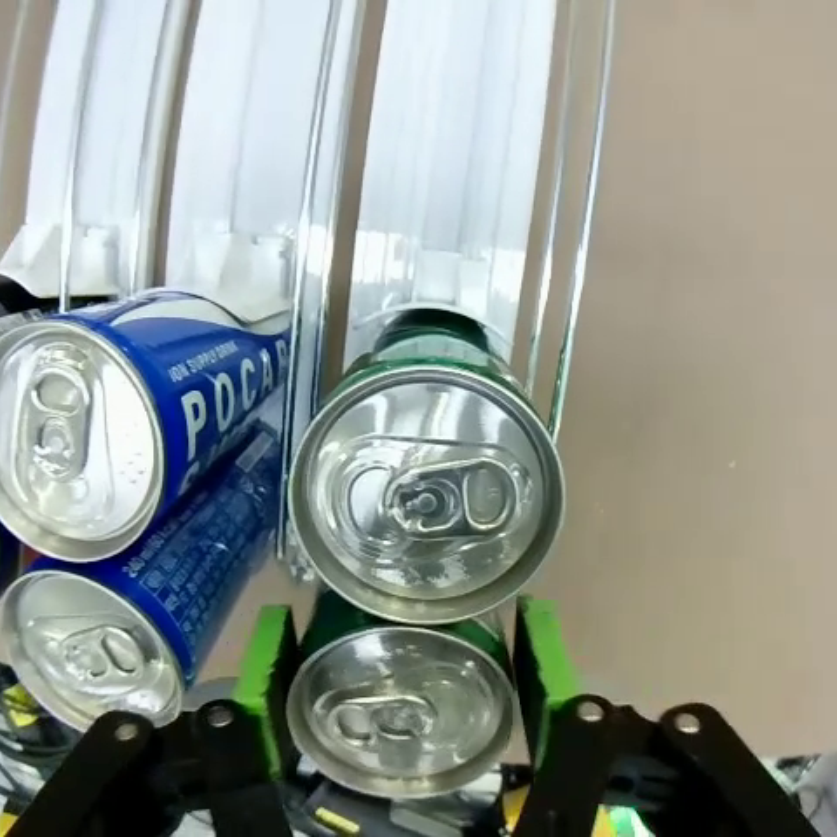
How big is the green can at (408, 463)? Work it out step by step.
Actual size ≈ 5.2 cm
Endpoints: (348, 370), (497, 602)
Size in the image = √((497 − 348)² + (602 − 370)²) = 276 px
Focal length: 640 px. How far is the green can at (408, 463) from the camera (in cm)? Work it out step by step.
Depth = focal length × actual size / size in the image = 640 × 5.2 / 276 = 12.1 cm
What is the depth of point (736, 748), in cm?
8.7
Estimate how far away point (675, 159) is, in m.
0.226
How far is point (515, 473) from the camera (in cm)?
11.5
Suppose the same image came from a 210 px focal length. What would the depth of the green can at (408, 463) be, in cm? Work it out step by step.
Depth = focal length × actual size / size in the image = 210 × 5.2 / 276 = 4.0 cm
